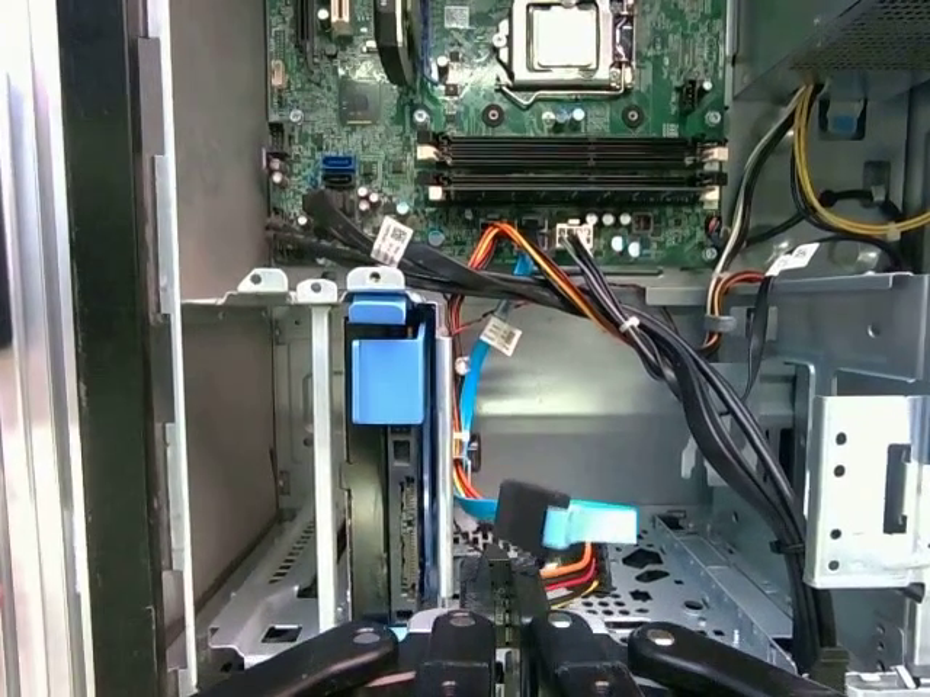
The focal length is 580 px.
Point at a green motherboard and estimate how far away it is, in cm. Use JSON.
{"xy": [337, 105], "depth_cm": 30.5}
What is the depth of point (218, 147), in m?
0.24
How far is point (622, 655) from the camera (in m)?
0.10
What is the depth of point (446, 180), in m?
0.30
